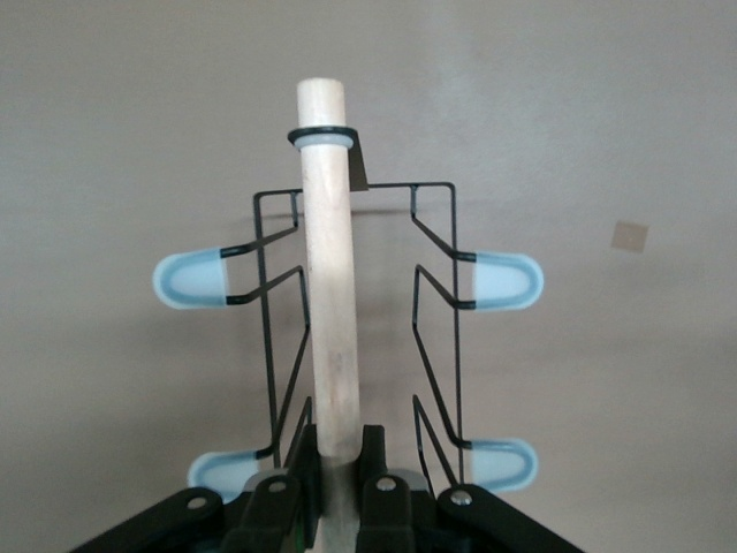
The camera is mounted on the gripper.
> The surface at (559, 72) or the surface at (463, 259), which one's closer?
the surface at (463, 259)
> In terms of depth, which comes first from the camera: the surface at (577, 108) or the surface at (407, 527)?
the surface at (407, 527)
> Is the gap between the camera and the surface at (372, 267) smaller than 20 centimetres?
no
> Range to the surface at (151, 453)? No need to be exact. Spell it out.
thirty-nine centimetres
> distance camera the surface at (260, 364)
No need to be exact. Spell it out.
thirty-eight centimetres
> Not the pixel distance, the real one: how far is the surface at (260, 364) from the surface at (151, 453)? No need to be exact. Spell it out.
thirteen centimetres
